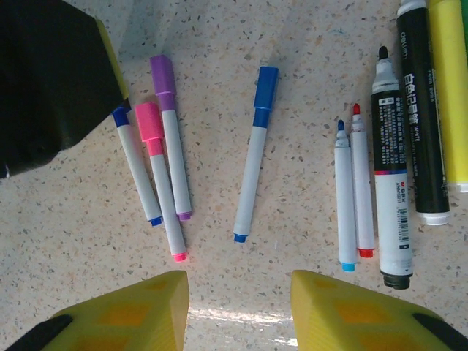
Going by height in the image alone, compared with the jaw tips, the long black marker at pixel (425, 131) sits higher.
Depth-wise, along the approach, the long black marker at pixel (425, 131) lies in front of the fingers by 7.5cm.
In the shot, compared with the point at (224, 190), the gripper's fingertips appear lower.
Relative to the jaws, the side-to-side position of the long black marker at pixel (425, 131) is 9.7cm to the right.
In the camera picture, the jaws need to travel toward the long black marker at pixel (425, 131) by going up.
